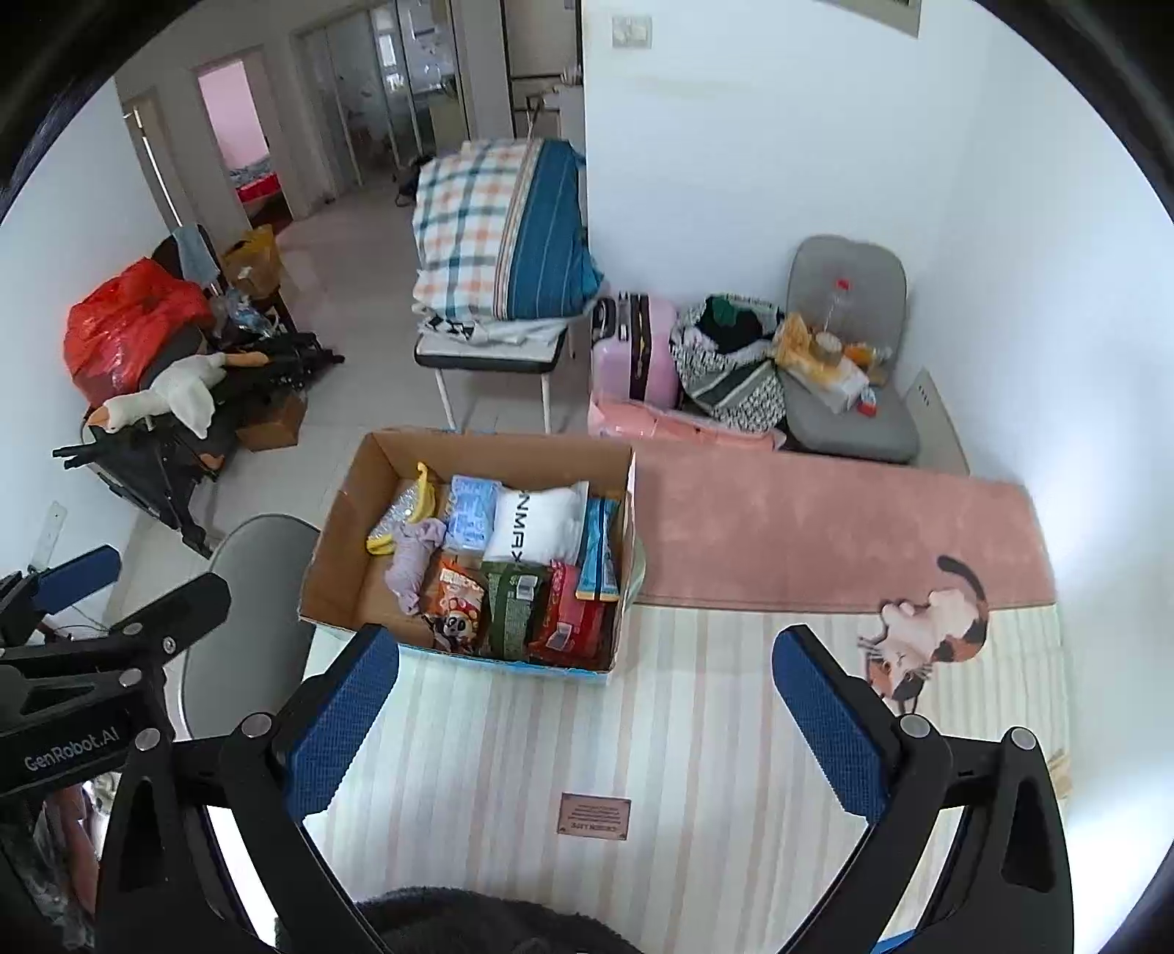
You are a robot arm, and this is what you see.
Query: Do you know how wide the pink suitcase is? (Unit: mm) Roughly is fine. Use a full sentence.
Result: The pink suitcase is roughly 192 mm across.
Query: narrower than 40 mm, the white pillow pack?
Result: No
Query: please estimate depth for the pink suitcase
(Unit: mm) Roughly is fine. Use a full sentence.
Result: The pink suitcase lies at roughly 1098 mm from the camera.
